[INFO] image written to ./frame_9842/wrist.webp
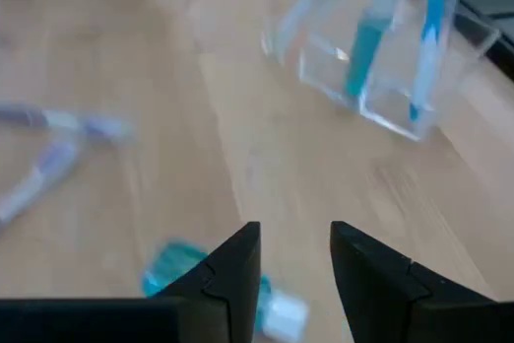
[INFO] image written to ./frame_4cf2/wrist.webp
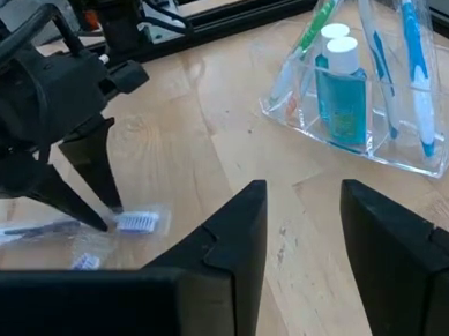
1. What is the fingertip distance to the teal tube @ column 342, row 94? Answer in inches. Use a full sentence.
The straight-line distance between the gripper tips and the teal tube @ column 342, row 94 is 7.6in.
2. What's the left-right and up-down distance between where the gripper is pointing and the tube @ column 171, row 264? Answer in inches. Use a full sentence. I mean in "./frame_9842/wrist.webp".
For a straight-on approach to the tube @ column 171, row 264, shift the end effector 2.5in left and 2.0in down.
